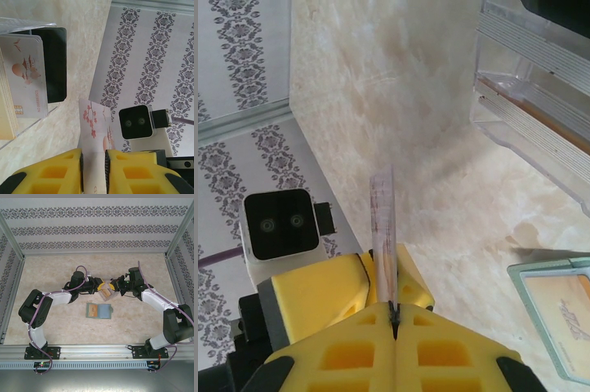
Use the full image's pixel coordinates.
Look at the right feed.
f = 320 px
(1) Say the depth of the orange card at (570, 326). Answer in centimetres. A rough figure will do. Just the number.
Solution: 24
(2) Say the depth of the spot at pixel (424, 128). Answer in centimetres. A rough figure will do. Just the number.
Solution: 32
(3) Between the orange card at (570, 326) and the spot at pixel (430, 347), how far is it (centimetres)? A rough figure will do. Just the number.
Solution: 23
